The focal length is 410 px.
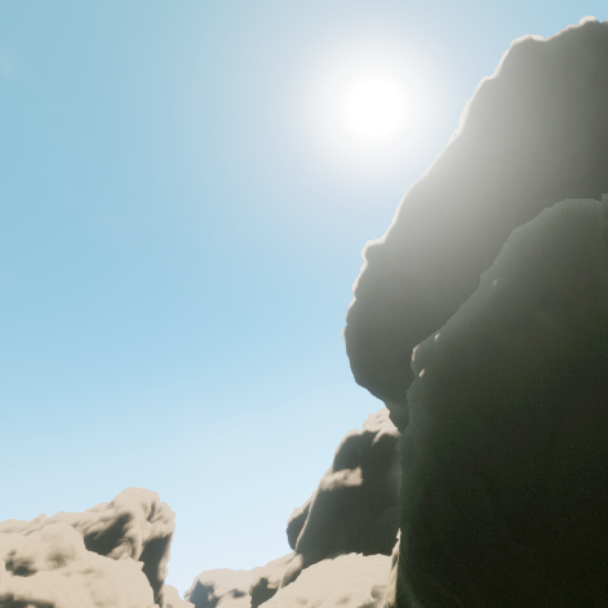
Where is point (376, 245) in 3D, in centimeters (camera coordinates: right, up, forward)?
(736, 568, 4210)

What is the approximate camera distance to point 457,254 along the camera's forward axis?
3428 cm

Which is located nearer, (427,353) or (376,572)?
(427,353)

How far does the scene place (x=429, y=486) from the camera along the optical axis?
14439 mm

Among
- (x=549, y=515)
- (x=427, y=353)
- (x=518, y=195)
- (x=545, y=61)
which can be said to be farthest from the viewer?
(x=545, y=61)

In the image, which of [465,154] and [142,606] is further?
[142,606]

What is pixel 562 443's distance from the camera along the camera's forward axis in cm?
1306

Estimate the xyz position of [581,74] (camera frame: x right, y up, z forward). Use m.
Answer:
(20.46, 16.74, 31.17)

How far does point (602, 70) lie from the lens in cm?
3080

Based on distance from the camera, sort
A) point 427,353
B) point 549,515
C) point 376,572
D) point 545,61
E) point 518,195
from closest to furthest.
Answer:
point 549,515 < point 427,353 < point 518,195 < point 545,61 < point 376,572

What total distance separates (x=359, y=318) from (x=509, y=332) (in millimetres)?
31494

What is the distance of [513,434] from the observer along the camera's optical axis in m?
13.1

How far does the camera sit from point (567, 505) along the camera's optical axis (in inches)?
491

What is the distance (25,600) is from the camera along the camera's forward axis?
221 feet

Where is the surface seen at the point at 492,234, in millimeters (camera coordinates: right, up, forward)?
(13817, 4962, 30305)

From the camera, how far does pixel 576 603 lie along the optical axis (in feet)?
38.4

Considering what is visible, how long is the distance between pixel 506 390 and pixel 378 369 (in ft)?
103

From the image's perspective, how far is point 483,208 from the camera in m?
31.5

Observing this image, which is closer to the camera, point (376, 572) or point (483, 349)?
point (483, 349)

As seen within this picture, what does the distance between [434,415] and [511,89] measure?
3156 cm

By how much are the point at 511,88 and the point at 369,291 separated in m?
21.3

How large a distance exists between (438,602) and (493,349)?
9.12 m

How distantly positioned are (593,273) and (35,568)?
99577mm
